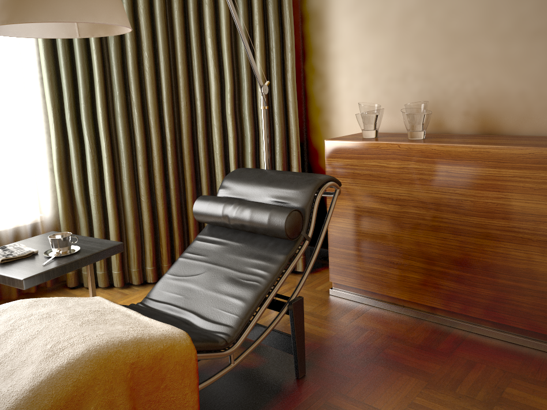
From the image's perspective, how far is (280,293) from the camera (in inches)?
119

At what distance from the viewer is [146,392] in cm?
156

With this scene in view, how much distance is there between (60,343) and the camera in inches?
58.4

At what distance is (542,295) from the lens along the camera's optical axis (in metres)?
2.20

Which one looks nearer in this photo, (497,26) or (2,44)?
(497,26)

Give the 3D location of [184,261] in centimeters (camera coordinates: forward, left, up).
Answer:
(231, 40, -25)

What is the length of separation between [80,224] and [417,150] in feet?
6.81

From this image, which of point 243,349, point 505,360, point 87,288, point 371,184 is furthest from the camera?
point 87,288

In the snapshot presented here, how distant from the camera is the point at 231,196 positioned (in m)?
2.42

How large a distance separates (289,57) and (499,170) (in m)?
1.43

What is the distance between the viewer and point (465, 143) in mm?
2310

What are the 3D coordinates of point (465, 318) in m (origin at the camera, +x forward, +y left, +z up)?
(2.48, -0.92, -0.54)

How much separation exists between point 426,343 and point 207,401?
102cm

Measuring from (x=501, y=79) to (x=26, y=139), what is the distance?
268 centimetres

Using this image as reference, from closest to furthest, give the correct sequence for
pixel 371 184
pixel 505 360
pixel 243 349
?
pixel 505 360
pixel 243 349
pixel 371 184

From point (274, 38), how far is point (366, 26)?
552mm

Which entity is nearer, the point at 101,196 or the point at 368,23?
the point at 368,23

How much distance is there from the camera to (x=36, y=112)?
302 centimetres

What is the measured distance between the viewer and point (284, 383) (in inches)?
84.4

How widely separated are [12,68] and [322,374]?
2384 millimetres

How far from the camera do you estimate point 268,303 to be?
1990mm

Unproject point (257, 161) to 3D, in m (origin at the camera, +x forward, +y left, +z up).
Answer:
(3.23, 0.10, 0.28)

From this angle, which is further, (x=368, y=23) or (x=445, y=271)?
(x=368, y=23)
